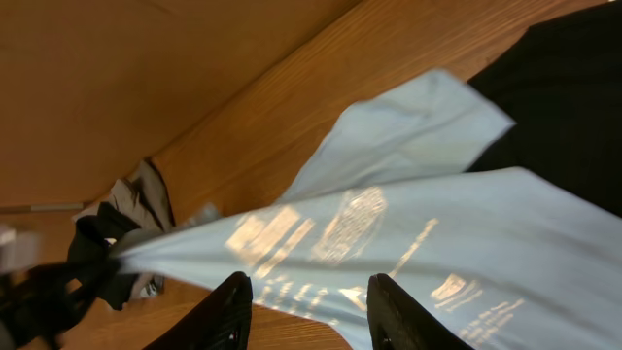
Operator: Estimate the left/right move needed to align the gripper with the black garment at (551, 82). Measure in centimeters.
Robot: 28.3 cm right.
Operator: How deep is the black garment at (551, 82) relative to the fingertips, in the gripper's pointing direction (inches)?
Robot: Around 12.1 in.
